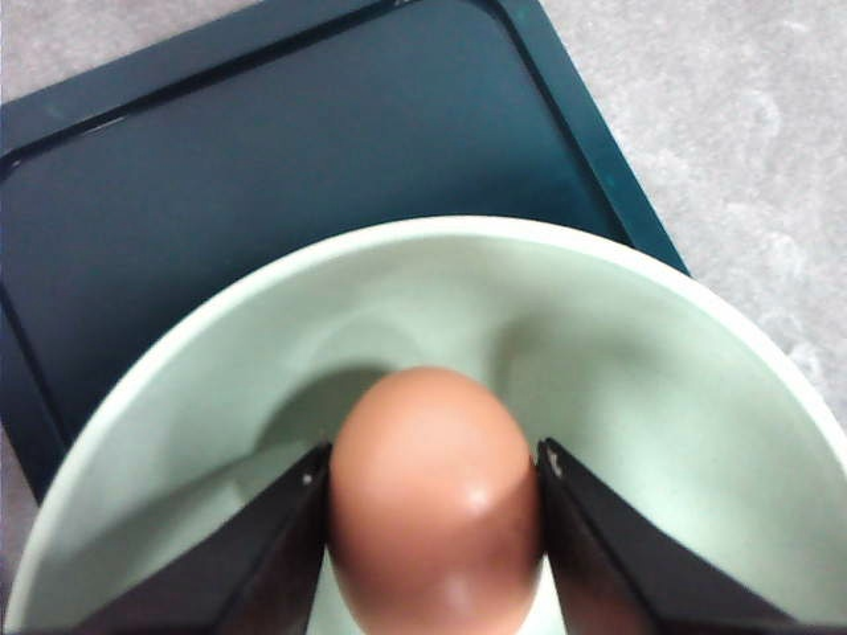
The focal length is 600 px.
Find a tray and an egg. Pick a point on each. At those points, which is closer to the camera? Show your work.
Tray: at (283, 126), depth ~ 15.5 cm
Egg: at (437, 502), depth ~ 9.8 cm
Depths: 9.8 < 15.5
Closer: egg
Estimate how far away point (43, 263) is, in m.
0.14
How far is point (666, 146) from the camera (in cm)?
16.6
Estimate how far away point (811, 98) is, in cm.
17.3
